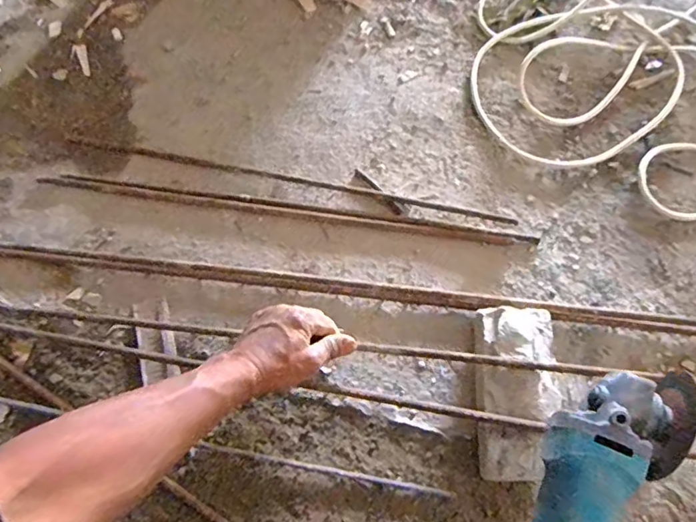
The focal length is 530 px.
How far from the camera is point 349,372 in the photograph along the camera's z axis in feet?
2.04

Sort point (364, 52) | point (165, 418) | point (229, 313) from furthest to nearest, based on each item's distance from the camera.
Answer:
point (364, 52) > point (229, 313) > point (165, 418)

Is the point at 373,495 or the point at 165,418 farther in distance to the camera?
the point at 373,495

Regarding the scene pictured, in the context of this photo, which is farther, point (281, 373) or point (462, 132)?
point (462, 132)

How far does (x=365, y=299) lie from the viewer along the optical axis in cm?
66.6

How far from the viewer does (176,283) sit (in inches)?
26.58

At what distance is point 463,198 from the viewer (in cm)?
73.0

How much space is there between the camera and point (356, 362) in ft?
2.06

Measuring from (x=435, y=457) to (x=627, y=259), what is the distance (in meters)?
0.36

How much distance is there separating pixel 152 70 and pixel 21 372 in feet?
1.61

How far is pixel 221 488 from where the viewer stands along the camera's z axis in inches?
22.48

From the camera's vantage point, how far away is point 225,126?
2.592ft

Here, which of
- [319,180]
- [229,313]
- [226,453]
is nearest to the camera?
[226,453]

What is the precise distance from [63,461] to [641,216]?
709 millimetres

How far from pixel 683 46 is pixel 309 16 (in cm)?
59.5

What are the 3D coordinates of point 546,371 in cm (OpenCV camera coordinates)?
(20.7, 11.5, 55.7)

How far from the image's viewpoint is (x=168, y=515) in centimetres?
55.6

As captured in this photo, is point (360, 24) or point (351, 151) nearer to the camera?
point (351, 151)

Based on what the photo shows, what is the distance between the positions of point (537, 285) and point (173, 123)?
570 mm

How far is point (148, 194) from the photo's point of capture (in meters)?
0.73

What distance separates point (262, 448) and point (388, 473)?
141 mm

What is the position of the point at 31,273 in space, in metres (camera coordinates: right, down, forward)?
(-0.410, 0.016, 0.689)

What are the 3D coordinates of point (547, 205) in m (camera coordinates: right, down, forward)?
(0.270, -0.075, 0.722)
